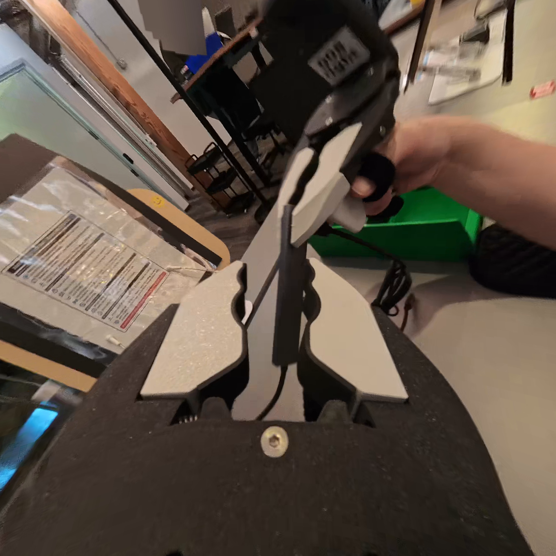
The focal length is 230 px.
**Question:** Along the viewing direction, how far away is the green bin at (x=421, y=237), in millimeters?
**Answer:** About 352 mm from the camera.

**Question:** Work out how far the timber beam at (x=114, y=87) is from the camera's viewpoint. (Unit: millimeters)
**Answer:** Depth: 2258 mm.

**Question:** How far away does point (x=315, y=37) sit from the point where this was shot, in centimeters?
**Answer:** Point (x=315, y=37) sits about 16.6 cm away.

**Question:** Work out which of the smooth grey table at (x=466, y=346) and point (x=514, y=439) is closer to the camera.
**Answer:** Point (x=514, y=439), I think.

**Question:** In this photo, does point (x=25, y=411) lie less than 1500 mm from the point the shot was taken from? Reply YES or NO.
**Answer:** NO

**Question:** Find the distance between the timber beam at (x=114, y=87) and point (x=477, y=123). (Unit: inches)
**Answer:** Estimated: 126.2 in.

